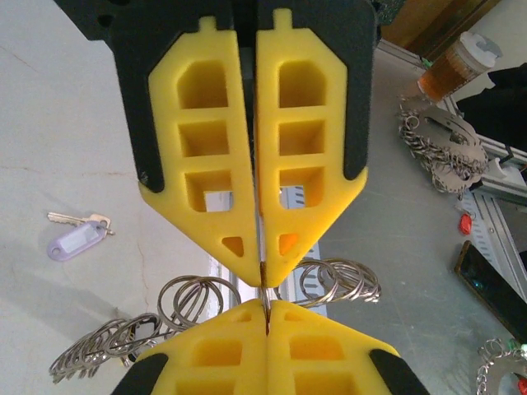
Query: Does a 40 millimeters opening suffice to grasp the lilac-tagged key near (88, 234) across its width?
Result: yes
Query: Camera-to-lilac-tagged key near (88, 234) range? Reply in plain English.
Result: That's 299 millimeters.
